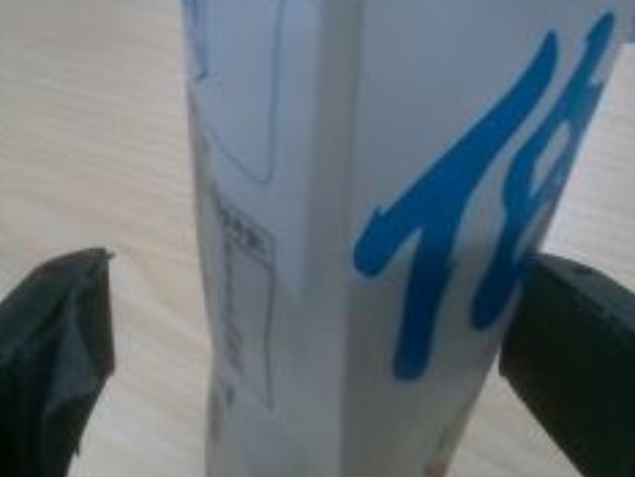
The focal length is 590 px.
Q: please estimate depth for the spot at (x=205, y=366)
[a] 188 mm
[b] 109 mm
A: [a] 188 mm
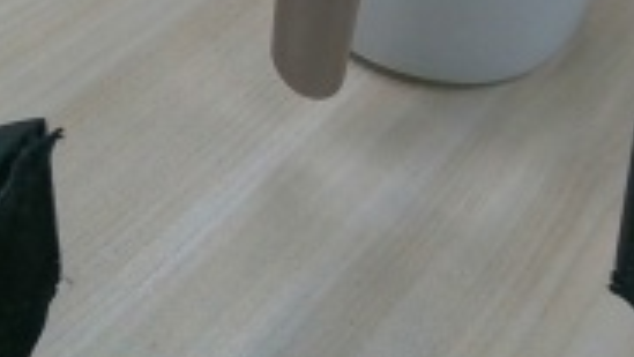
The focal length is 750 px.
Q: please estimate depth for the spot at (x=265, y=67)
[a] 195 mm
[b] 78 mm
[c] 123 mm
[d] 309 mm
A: [a] 195 mm
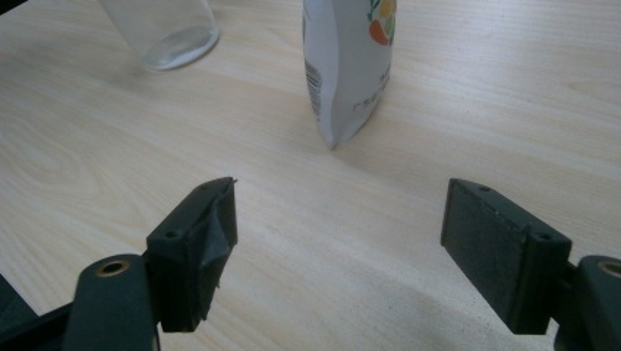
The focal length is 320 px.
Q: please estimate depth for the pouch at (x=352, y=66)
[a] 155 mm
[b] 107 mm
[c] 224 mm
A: [a] 155 mm
